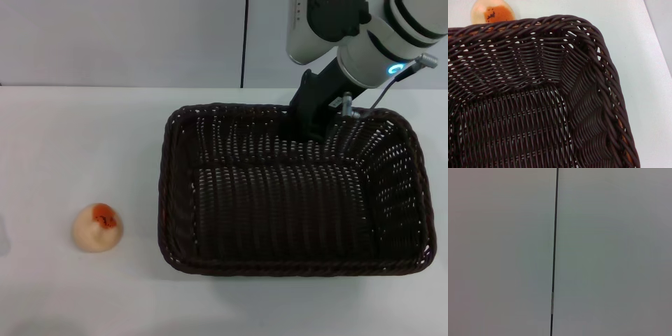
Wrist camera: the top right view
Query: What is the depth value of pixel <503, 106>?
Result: 36.1 cm
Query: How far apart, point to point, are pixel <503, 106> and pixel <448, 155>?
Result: 10.7 cm
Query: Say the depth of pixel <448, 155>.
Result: 32.3 cm
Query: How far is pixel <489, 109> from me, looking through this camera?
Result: 35.7 cm
